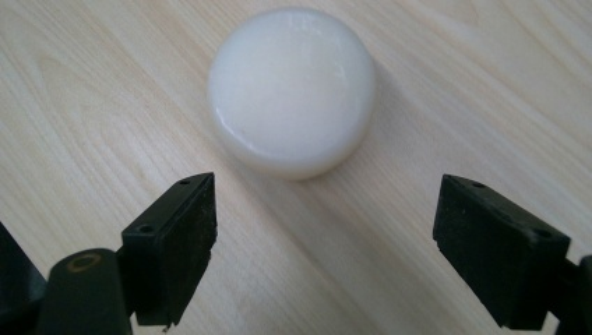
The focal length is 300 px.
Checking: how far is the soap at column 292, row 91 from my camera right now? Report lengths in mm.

Approximately 107 millimeters.

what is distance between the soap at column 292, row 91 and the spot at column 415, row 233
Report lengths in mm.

The distance is about 84 millimeters.

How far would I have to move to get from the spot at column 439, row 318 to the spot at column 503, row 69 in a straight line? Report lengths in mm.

Somewhere around 116 millimeters.

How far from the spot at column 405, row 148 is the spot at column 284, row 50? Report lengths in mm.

Straight line: 70 millimeters.

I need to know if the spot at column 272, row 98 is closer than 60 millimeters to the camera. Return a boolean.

False

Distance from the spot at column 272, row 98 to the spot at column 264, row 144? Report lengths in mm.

Roughly 17 millimeters in a straight line.

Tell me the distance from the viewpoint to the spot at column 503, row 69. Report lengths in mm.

Its depth is about 138 millimeters.

